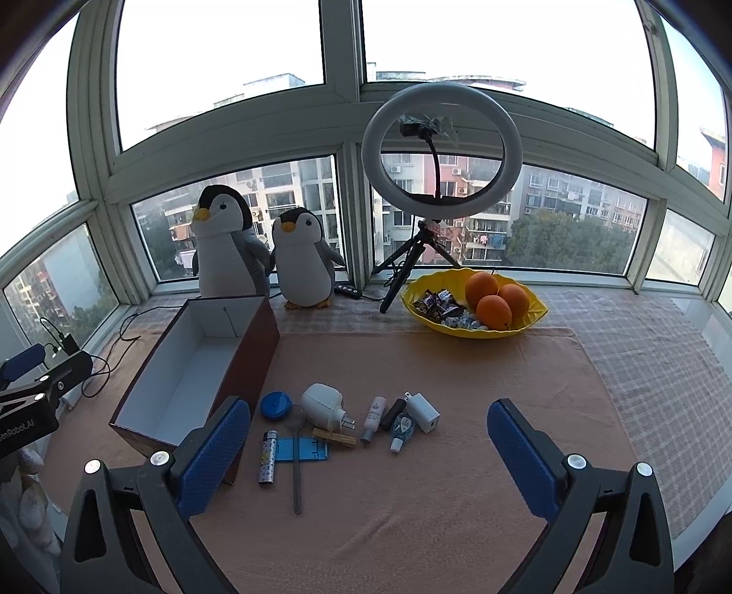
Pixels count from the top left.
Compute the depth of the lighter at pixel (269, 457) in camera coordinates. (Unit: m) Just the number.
0.336

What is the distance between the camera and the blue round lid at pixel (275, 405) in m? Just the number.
0.406

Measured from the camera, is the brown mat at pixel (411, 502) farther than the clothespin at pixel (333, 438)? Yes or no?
no

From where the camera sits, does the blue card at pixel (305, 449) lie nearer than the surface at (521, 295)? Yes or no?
yes

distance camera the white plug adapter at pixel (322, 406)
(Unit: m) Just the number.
0.361

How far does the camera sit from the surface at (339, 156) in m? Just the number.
0.497

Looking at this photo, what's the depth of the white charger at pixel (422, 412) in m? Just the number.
0.363

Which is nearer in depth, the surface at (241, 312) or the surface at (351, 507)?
surface at (351, 507)

